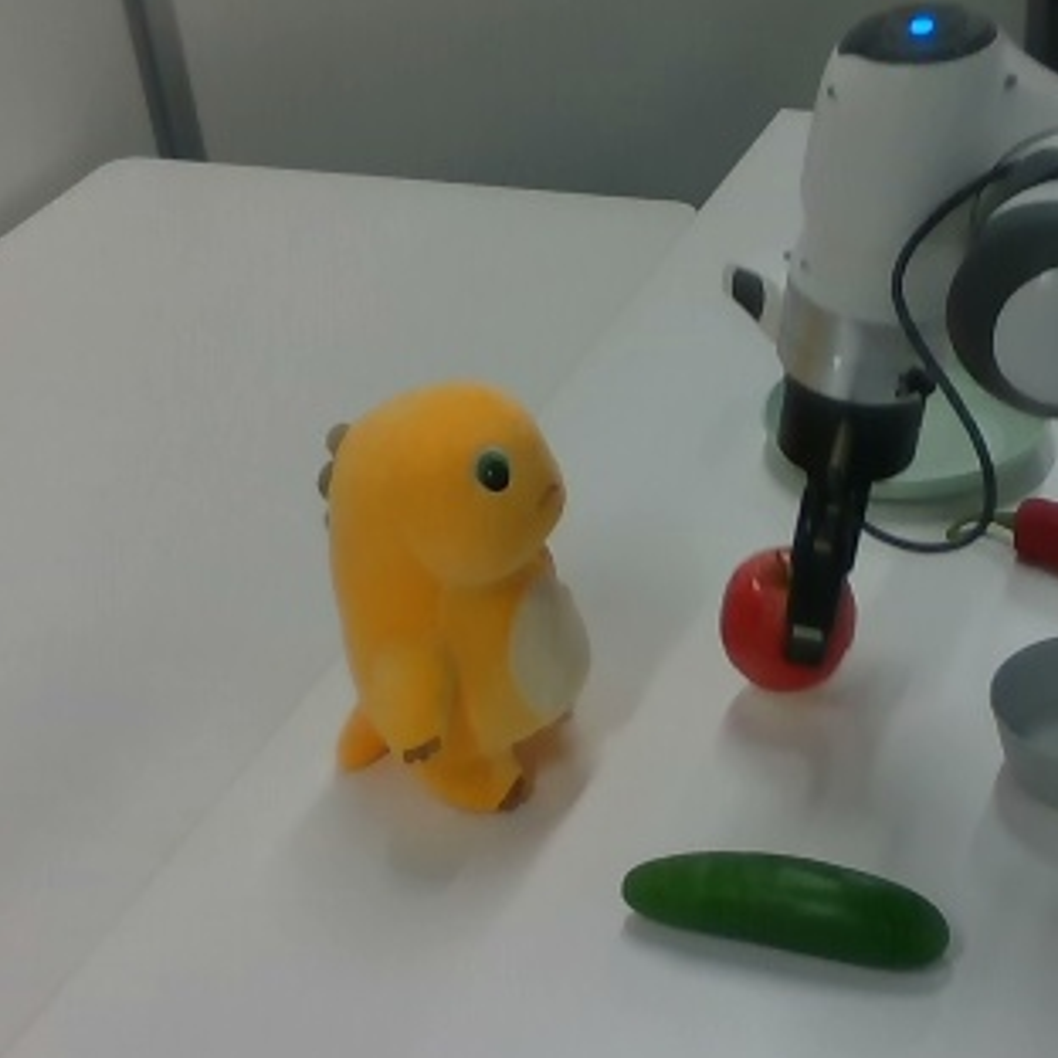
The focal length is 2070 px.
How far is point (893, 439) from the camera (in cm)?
104.8
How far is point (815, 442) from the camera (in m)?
1.051
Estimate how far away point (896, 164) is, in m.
0.935
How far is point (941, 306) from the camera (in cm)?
99.6
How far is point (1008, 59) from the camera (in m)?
0.930
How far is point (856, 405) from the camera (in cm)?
106.0
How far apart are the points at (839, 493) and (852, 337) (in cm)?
9.7
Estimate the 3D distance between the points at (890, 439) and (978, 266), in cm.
16.6
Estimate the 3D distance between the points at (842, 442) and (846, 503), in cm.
3.8
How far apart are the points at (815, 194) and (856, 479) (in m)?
0.156
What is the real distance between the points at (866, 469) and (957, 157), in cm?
17.7
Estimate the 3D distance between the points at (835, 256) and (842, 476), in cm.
12.5
